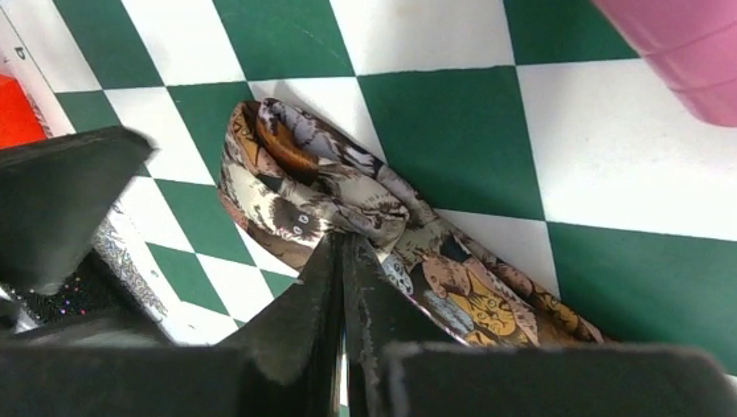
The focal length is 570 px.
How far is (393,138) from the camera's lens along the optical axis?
13.5 centimetres

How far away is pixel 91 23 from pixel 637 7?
164 mm

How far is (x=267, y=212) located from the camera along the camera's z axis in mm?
149

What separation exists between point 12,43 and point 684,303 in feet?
0.766

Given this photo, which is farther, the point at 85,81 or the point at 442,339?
the point at 85,81

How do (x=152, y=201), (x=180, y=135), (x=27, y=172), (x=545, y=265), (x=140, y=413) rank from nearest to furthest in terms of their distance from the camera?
1. (x=140, y=413)
2. (x=545, y=265)
3. (x=27, y=172)
4. (x=180, y=135)
5. (x=152, y=201)

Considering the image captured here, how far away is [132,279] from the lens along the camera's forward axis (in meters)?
0.292

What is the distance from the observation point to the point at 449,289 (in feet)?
0.459

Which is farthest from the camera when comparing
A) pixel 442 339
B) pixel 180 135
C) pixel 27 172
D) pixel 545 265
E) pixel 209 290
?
pixel 209 290

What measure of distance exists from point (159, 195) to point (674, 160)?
0.585 feet

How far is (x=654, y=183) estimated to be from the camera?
107mm

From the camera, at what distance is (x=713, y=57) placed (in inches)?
2.41

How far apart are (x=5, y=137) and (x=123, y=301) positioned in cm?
11.4

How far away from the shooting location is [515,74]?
108mm

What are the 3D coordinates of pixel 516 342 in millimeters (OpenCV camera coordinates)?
(34, 30, 133)

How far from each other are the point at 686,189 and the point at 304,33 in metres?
0.085

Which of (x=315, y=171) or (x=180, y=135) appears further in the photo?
(x=180, y=135)

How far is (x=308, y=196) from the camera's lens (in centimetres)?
14.0

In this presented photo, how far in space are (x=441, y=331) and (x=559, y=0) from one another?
0.058 m

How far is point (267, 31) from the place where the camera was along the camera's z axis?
0.443 feet

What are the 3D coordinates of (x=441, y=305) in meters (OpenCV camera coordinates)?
(0.018, 0.023, 0.142)

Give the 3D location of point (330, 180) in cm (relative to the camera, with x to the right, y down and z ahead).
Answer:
(-0.9, -0.7, 14.0)

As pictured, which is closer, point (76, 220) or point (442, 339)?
point (442, 339)
